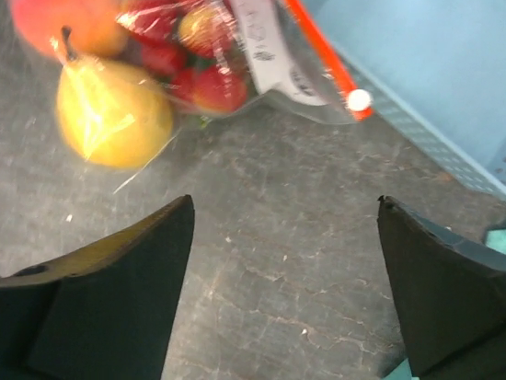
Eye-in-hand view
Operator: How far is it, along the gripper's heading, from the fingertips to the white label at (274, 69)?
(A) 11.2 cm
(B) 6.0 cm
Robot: A
